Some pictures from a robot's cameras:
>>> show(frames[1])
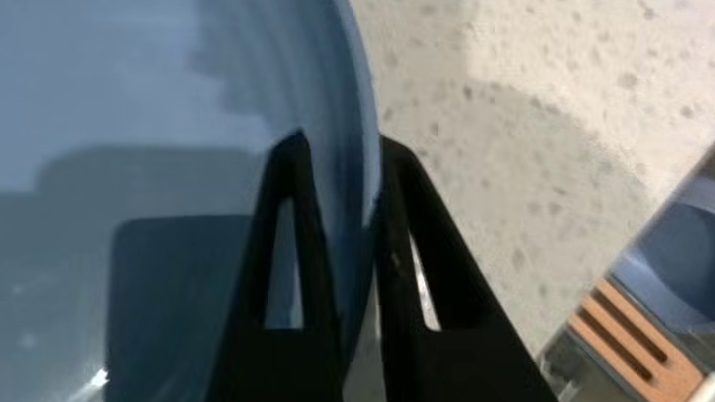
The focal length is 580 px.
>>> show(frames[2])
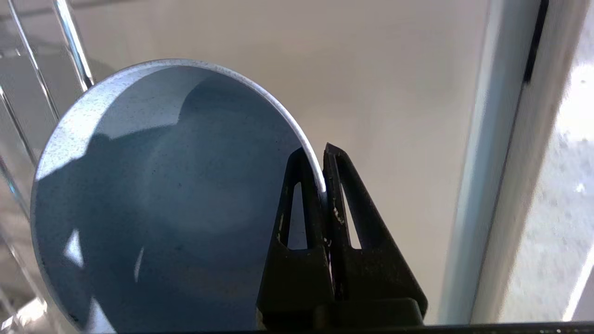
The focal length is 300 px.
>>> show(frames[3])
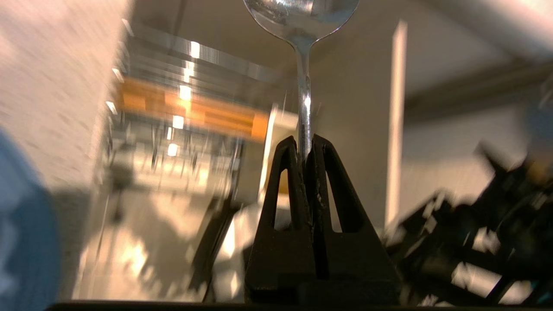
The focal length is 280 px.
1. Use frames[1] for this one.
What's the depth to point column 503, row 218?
14.2 cm
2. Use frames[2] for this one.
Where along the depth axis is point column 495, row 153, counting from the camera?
18.3 cm
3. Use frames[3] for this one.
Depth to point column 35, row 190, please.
14.4 cm
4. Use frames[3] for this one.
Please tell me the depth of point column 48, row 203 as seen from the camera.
14.6 cm
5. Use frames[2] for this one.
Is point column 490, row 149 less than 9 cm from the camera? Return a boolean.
false
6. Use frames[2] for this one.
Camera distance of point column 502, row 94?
16.8 cm
